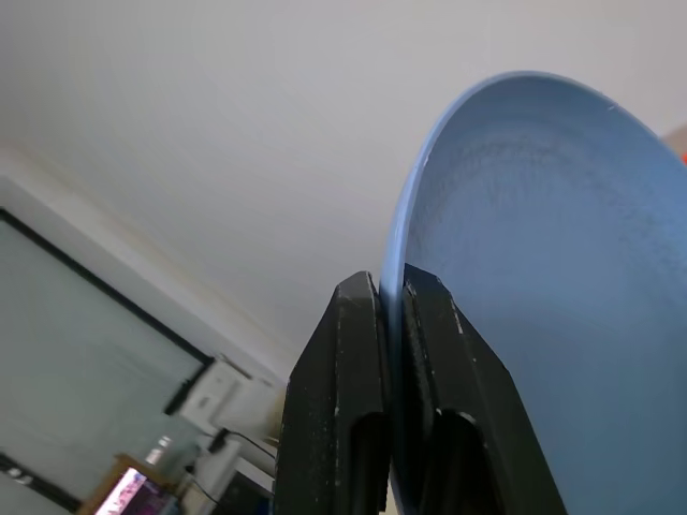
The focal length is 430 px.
Distance of the point at <667, 339> from the lens?
7 in
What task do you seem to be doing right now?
I seem to be picking up or moving a blue dish by its rim.
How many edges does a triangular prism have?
Nine edges
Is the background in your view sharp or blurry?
Somewhat blurry
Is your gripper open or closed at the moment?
It is closed on the rim of a blue object.
Give me the range from the camera to the point at <210, 67>.
31 in
What is the depth value of the blue plate at <537, 268>?
6 in
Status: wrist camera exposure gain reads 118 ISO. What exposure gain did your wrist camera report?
118 ISO
How far does the point at <128, 97> lie from the point of view of this shot?
36 in
